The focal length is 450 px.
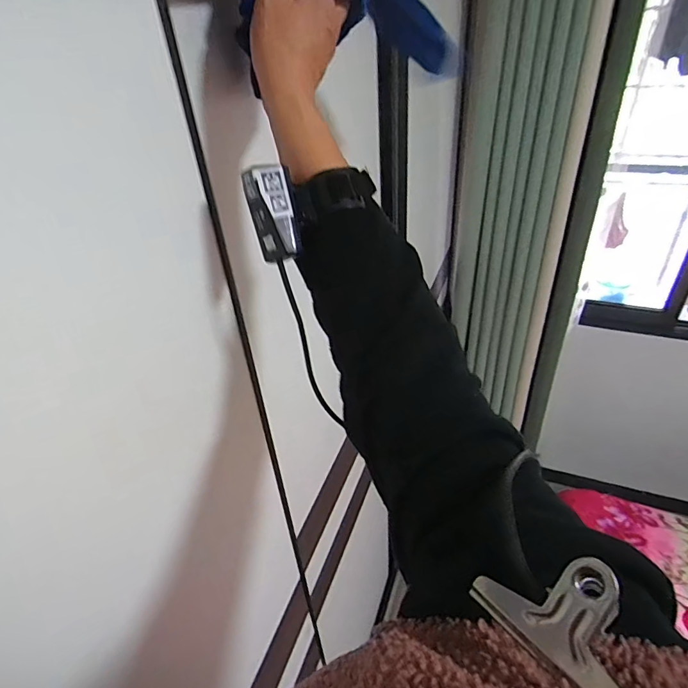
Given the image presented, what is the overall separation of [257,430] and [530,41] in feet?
3.778

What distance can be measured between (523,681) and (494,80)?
1.387m

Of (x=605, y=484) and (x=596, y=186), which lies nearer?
(x=596, y=186)

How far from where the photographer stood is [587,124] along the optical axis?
46.09 inches

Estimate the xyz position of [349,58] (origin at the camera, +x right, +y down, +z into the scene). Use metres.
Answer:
(0.009, -0.477, 0.758)

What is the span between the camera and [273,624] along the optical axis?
2.176ft

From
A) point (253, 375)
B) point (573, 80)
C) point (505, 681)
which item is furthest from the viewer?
point (573, 80)

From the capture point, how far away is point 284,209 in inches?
13.48

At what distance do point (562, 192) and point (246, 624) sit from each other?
129.9 cm

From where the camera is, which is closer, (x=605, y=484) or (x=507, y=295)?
(x=507, y=295)

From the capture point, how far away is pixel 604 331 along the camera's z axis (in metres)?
1.745

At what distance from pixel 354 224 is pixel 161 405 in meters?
0.233

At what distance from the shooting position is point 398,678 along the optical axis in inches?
6.74

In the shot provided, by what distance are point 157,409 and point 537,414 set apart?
171.3cm

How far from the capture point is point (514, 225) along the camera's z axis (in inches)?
54.75

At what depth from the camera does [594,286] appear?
5.686ft

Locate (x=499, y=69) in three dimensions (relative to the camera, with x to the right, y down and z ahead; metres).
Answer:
(0.409, -0.722, 1.194)

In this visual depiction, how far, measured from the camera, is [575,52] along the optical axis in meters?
1.098

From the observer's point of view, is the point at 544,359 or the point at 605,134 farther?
the point at 544,359

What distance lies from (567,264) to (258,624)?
128.9 centimetres

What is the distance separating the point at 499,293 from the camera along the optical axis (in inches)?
61.39

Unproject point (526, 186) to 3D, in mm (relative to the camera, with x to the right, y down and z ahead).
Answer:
(522, -453, 1301)

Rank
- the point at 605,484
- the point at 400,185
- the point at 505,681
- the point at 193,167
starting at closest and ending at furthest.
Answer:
the point at 505,681 < the point at 193,167 < the point at 400,185 < the point at 605,484
